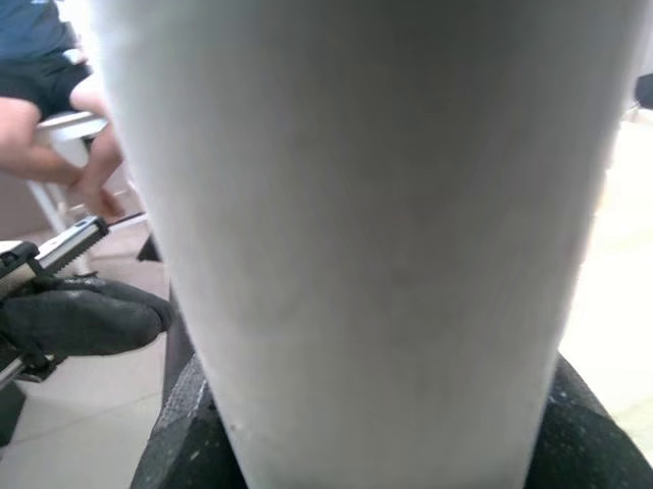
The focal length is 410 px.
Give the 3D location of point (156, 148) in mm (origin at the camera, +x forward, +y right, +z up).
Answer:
(49, -20, 11)

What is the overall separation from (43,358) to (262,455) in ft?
0.63

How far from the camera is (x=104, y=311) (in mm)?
184

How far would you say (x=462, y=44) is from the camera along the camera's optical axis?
1.54 inches

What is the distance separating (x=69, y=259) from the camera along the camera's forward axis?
0.22 m

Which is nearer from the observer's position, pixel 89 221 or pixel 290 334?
pixel 290 334

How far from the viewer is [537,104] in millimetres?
42

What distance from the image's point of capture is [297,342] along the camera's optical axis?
0.06 metres

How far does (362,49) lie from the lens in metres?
0.04

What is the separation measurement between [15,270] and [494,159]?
22.4 centimetres

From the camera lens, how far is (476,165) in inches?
1.73

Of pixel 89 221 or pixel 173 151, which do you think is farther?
pixel 89 221

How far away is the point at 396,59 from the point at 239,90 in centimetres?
1.6

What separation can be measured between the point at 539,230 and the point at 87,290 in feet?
0.64

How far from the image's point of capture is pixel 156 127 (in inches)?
1.86

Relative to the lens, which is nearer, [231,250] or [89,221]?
[231,250]

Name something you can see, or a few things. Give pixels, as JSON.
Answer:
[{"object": "white stool", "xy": [62, 126]}]

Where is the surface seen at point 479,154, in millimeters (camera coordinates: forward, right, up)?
(43, 16, 9)
